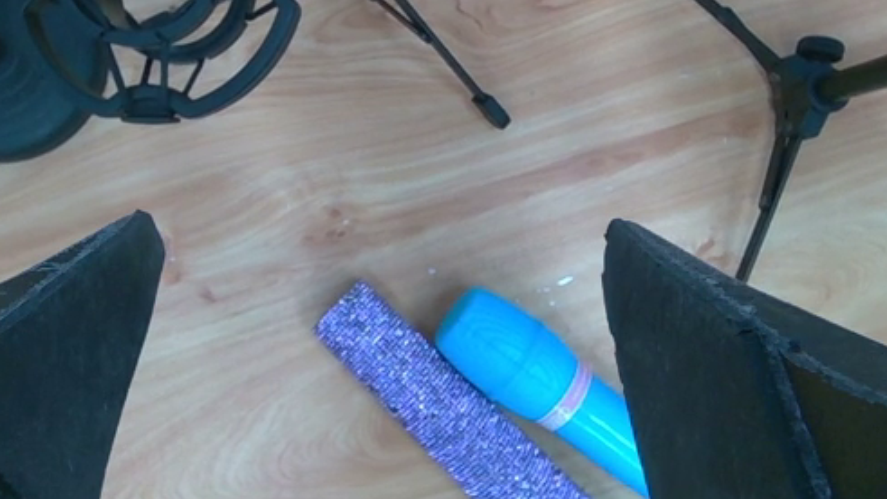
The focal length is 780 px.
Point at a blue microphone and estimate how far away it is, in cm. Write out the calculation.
Location: (495, 344)
Edge pixels: (535, 420), (579, 361)
Span in pixels = sqrt((579 - 535)^2 + (420 - 361)^2) = 74 px
Actual span: about 3.5 cm
Distance from the camera = focal length * actual span / span in pixels = 780 * 3.5 / 74 = 36.9 cm
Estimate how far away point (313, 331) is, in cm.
40.5
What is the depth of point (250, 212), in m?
0.412
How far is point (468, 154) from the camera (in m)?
0.418
